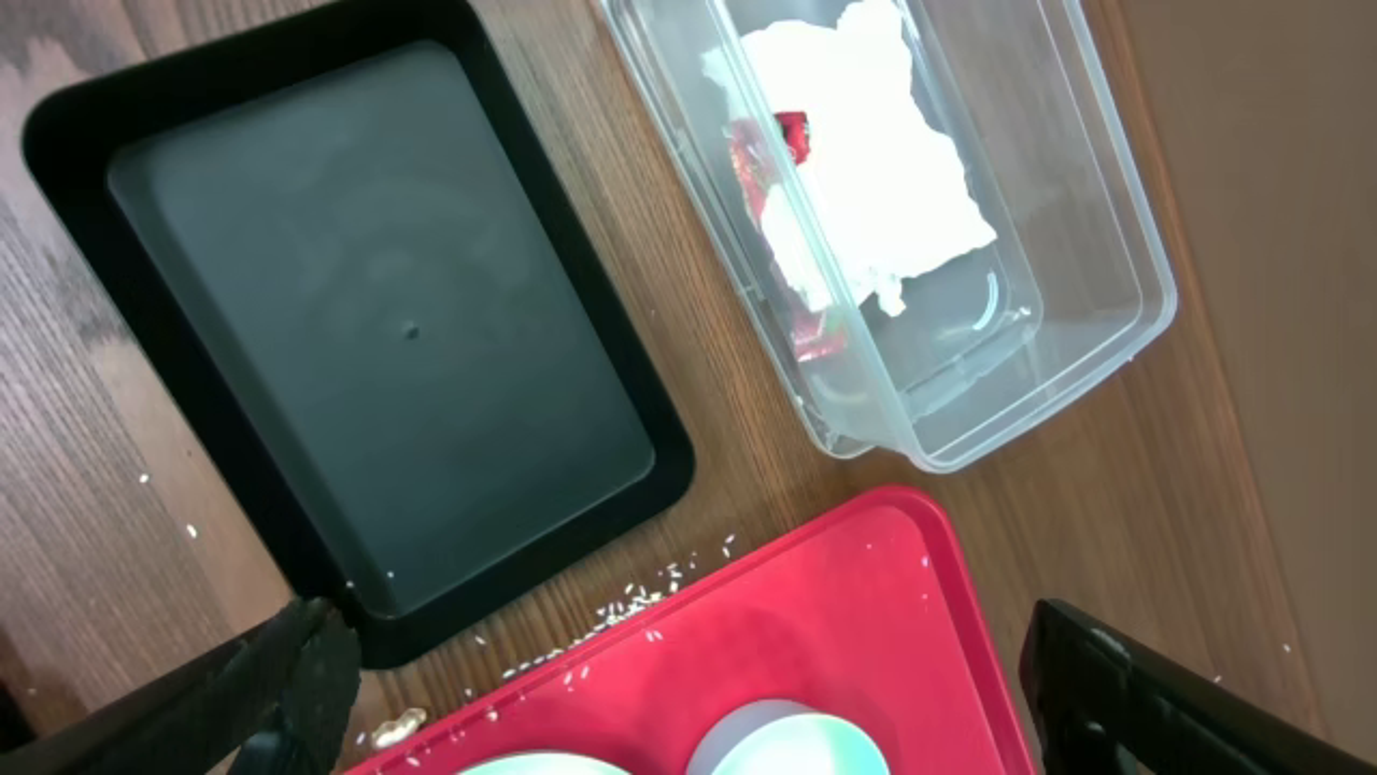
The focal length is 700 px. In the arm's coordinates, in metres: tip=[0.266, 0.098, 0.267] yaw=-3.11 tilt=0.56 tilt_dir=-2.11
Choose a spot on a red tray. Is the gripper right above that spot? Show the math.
Red tray: at (833, 623)
Going straight down, the gripper lands at: (512, 455)
Offset right in the picture ≈ 0.190 m
Offset up in the picture ≈ -0.104 m
Picture right, in the arm's axes = (cos(yaw), sin(yaw)) = (cos(-3.11), sin(-3.11)) = (-1.000, -0.032)
Picture up, in the arm's axes = (-sin(yaw), cos(yaw)) = (0.032, -1.000)
Move = offset right × picture right + offset up × picture up = 0.190 × (-1.000, -0.032) + (-0.104) × (0.032, -1.000) = (-0.193, 0.098) m
New position = tip + move = (0.266, 0.098) + (-0.193, 0.098) = (0.073, 0.196) m
Distance to move = √((-0.193)² + 0.098²) = 0.216 m
Lined up (within 0.02 m)? 0.216 ≥ 0.02, so no
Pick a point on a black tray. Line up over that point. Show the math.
Black tray: at (297, 181)
Going straight down, the gripper lands at: (512, 455)
Offset right in the picture ≈ -0.101 m
Offset up in the picture ≈ 0.131 m
Picture right, in the arm's axes = (cos(yaw), sin(yaw)) = (cos(-3.11), sin(-3.11)) = (-1.000, -0.032)
Picture up, in the arm's axes = (-sin(yaw), cos(yaw)) = (0.032, -1.000)
Move = offset right × picture right + offset up × picture up = -0.101 × (-1.000, -0.032) + 0.131 × (0.032, -1.000) = (0.105, -0.128) m
New position = tip + move = (0.266, 0.098) + (0.105, -0.128) = (0.371, -0.030) m
Distance to move = √(0.105² + (-0.128)²) = 0.166 m
Already lined up (within 0.02 m)? 0.166 ≥ 0.02, so no
